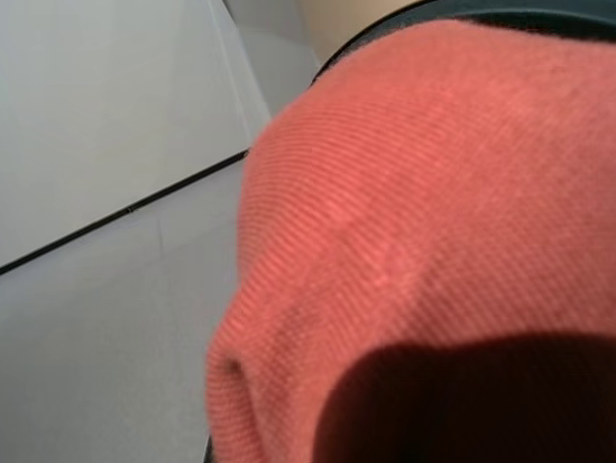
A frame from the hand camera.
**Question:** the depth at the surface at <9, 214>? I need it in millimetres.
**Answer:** The surface at <9, 214> is at a depth of 1421 millimetres.

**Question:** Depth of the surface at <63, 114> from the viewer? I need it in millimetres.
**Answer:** From the lens, the surface at <63, 114> is about 1351 millimetres away.

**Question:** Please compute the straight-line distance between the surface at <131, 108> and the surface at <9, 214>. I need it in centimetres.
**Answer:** Straight-line distance, the surface at <131, 108> to the surface at <9, 214>: 52.5 centimetres.

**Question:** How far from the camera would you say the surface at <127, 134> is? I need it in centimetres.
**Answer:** Along the camera's viewing axis, the surface at <127, 134> is 145.8 centimetres out.

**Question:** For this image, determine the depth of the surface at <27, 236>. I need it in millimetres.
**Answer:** Measured from the camera, the surface at <27, 236> is 1478 millimetres away.

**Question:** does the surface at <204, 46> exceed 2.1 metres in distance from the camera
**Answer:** No

